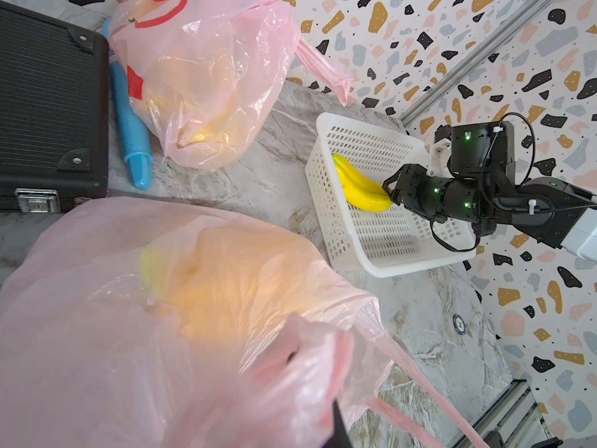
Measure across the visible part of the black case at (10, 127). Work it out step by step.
Actual size ≈ 20.5 cm
Edges: (10, 4), (10, 210)
Size in the image = 210 − 4 = 206 px
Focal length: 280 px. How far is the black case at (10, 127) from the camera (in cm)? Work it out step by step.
Depth = focal length × actual size ÷ size in the image = 280 × 20.5 ÷ 206 = 27.9 cm
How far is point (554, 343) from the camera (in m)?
0.64
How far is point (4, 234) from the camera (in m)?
0.26
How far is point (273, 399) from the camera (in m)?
0.07
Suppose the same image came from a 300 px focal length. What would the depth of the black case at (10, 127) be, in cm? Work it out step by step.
Depth = focal length × actual size ÷ size in the image = 300 × 20.5 ÷ 206 = 29.9 cm
